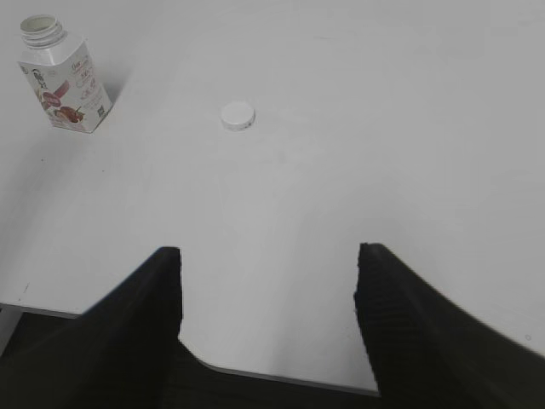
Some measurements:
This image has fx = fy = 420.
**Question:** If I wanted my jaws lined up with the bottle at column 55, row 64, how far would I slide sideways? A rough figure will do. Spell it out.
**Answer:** Left: two hundred three millimetres

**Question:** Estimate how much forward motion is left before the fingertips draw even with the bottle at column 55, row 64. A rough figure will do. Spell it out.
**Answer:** Three hundred thirty-two millimetres

